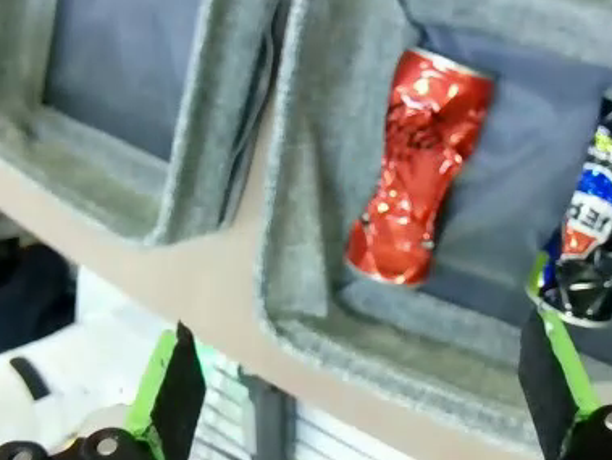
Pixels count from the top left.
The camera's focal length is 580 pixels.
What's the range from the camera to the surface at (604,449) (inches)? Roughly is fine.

3 inches.

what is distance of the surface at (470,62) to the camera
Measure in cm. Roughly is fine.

30 centimeters.

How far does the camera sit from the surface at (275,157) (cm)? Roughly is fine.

29 centimeters.

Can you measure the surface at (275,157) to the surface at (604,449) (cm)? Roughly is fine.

23 centimeters.

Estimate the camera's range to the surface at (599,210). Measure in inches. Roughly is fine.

10 inches.

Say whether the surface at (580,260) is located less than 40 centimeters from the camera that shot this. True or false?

True.

